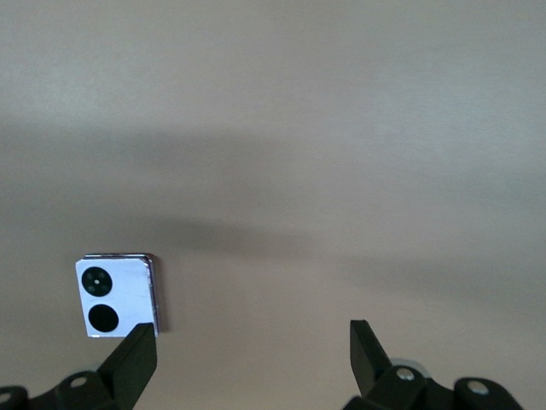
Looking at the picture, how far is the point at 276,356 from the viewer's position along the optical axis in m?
0.340

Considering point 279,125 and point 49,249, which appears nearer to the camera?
point 279,125

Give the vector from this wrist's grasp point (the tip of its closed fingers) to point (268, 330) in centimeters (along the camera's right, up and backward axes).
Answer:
(0.4, -6.6, -17.1)

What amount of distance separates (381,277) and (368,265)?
0.018 metres

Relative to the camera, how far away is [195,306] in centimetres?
33.5

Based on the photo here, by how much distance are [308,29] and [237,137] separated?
108 mm

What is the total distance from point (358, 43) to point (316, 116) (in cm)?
6.8

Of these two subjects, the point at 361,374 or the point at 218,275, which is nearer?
the point at 361,374

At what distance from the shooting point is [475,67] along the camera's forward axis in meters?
0.270

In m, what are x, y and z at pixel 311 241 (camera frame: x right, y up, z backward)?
(0.035, -0.033, -0.312)

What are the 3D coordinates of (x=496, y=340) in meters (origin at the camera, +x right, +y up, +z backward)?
(0.214, -0.130, -0.317)

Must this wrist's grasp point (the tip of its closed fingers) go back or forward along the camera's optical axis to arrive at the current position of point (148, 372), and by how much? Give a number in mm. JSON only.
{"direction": "back", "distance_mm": 23}

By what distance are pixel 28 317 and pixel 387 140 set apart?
1.350 ft

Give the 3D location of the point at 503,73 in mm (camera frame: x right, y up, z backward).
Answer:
(189, 109, -270)

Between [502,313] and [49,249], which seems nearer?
[502,313]

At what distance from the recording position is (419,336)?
0.323 metres

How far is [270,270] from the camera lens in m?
0.321

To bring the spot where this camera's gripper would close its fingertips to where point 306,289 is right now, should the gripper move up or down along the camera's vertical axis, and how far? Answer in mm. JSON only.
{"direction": "down", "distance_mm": 22}

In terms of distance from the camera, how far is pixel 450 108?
0.278 meters

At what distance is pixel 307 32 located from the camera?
27.5 centimetres

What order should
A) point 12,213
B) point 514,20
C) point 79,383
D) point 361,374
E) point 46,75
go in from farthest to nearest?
point 12,213
point 46,75
point 514,20
point 361,374
point 79,383

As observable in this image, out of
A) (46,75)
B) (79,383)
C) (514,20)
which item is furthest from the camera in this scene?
(46,75)

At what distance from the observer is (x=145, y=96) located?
297 millimetres

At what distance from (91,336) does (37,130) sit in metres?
0.211

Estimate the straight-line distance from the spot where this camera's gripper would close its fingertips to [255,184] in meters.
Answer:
0.162

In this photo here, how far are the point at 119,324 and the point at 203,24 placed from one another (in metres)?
0.294

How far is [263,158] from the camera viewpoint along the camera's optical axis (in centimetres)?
30.0
